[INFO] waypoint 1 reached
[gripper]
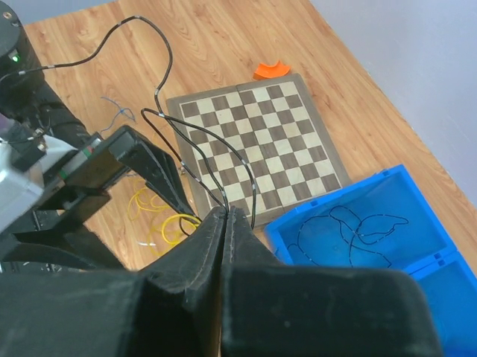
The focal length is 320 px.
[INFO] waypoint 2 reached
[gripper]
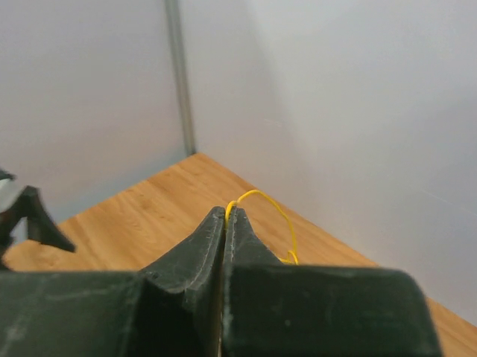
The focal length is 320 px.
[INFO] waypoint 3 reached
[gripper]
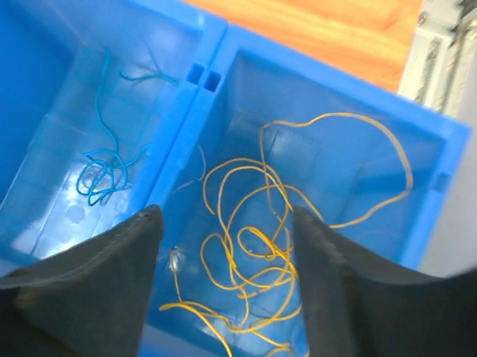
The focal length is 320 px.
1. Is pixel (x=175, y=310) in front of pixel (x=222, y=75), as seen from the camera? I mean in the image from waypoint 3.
Nope.
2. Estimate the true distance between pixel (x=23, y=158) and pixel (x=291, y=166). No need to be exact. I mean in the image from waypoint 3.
The distance is about 24 cm.
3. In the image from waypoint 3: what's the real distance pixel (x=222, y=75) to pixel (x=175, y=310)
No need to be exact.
Around 20 cm, point to point.
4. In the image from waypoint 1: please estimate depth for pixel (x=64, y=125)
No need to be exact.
Estimated at 26 cm.
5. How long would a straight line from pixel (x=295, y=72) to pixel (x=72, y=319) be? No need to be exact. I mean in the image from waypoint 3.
Looks like 16 cm.
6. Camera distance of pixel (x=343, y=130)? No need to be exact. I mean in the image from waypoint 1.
67 cm, roughly.
